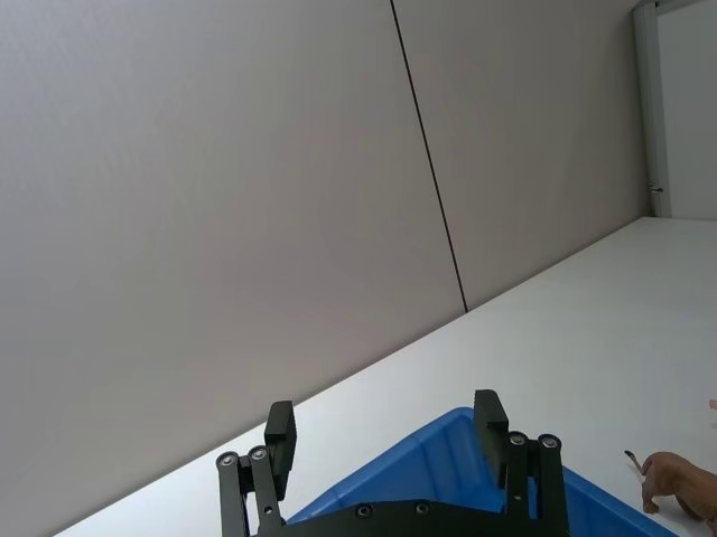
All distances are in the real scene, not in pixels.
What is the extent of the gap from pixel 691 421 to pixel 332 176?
16.76 inches

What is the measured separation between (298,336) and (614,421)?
1.122 feet

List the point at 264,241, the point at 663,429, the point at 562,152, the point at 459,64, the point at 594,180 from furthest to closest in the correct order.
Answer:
the point at 594,180
the point at 562,152
the point at 459,64
the point at 264,241
the point at 663,429

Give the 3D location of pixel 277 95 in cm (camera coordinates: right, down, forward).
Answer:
(-9.3, -18.5, 49.0)

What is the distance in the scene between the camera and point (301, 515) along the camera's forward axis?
29.0 centimetres

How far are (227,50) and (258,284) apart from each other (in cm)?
25.4

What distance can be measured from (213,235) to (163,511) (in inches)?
11.09

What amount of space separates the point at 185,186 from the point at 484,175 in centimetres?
40.9

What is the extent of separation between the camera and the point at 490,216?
65.8 cm

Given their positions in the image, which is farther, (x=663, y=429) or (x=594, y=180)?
(x=594, y=180)

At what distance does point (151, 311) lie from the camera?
1.506 ft

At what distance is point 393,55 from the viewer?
0.549 meters

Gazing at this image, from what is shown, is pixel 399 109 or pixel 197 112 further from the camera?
pixel 399 109

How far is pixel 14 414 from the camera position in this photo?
414mm

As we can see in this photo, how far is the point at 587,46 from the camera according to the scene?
69.4 cm

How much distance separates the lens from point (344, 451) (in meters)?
0.447

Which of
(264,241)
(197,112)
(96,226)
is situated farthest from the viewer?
(264,241)

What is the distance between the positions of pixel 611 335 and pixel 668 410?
0.440 feet

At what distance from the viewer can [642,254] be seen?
2.243 feet

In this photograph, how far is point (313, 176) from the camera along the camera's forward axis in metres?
0.523

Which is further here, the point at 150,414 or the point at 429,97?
the point at 429,97

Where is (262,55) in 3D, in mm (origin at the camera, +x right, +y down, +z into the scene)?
(-106, -225, 478)

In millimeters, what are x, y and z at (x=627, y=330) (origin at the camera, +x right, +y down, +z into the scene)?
(311, 80, 508)
